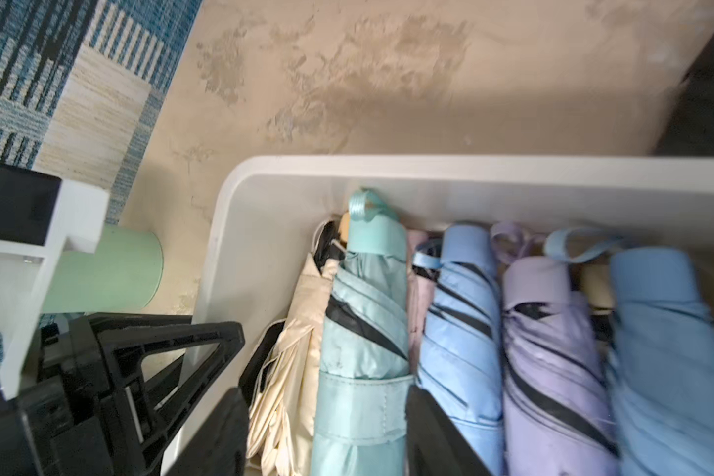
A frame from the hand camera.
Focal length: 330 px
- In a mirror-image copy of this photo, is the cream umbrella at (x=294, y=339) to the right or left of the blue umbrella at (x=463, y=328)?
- right
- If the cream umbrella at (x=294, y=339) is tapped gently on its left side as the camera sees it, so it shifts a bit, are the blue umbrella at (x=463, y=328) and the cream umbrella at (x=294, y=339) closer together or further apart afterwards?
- closer together
